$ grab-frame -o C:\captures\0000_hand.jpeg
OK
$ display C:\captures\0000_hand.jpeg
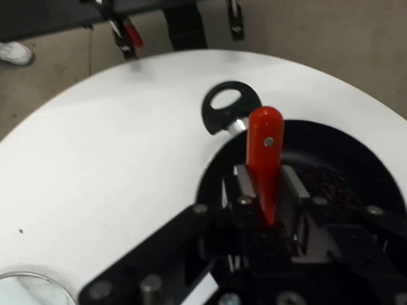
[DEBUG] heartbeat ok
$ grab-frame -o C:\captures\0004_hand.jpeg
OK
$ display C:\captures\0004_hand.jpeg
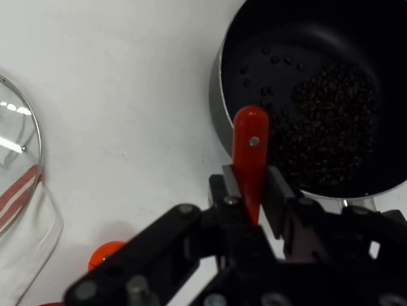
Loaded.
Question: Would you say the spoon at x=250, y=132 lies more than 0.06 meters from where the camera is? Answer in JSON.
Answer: {"answer": true}

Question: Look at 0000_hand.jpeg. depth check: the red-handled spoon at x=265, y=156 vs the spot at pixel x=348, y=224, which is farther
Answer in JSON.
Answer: {"answer": "red-handled spoon at x=265, y=156"}

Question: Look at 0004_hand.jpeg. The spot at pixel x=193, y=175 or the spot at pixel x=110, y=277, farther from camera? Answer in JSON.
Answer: {"answer": "spot at pixel x=193, y=175"}

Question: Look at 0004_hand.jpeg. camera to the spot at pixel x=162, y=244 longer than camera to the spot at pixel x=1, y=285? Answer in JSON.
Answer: {"answer": false}

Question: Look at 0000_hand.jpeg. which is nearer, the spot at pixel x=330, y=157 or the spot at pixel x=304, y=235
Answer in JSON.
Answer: {"answer": "spot at pixel x=304, y=235"}

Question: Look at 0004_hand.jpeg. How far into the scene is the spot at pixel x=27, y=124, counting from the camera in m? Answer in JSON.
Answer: {"answer_m": 0.369}

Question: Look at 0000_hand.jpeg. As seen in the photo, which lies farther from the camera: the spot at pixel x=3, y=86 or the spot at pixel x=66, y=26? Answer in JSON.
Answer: {"answer": "spot at pixel x=3, y=86"}

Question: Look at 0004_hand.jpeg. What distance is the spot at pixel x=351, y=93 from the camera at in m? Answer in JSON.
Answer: {"answer_m": 0.417}

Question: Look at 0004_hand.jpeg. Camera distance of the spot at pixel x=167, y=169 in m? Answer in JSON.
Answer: {"answer_m": 0.390}

